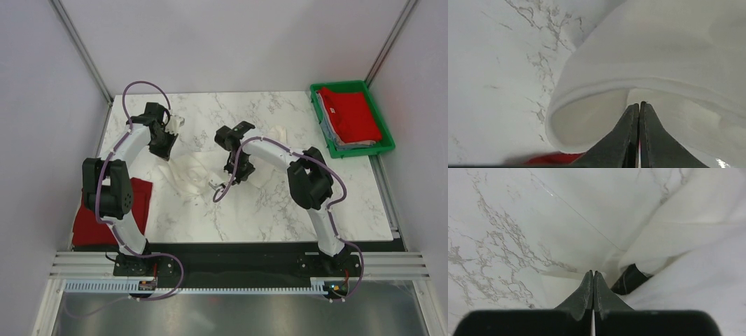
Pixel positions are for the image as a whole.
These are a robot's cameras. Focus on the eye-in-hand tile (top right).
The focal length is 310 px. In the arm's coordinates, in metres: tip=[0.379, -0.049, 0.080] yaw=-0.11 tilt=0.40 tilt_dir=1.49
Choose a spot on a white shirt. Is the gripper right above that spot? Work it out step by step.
White shirt: at (740, 38)
Going straight down, the gripper lands at: (639, 75)
Offset right in the image: about 0.061 m
Offset up in the image: about 0.015 m
Image right, in the arm's axes = (cos(yaw), sin(yaw)) = (cos(-0.11), sin(-0.11)) = (0.994, -0.110)
Image up, in the arm's axes = (-sin(yaw), cos(yaw)) = (0.110, 0.994)
Move = offset right * image right + offset up * image up = 0.061 * (0.994, -0.110) + 0.015 * (0.110, 0.994) = (0.062, 0.008) m
Target = tip + move = (0.379, -0.049) + (0.062, 0.008) = (0.441, -0.041) m
Length of the move = sqrt(0.062^2 + 0.008^2) = 0.063 m
Lined up (within 0.02 m)? 0.063 >= 0.02, so no
